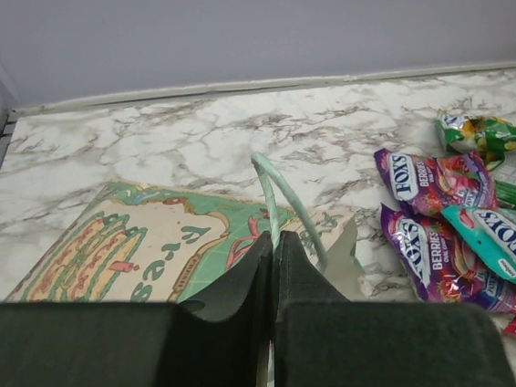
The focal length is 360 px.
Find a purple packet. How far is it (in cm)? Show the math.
Pixel: (426, 184)
Opposite edges: (384, 182), (493, 185)
Apparent size = sqrt((493 - 384)^2 + (185 - 182)^2) = 109 px
Real size: about 14.4 cm
Distance = focal length * real size / apparent size = 360 * 14.4 / 109 = 47.6 cm
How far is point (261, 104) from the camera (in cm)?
62.4
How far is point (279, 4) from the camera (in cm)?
57.2
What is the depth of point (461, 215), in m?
0.43
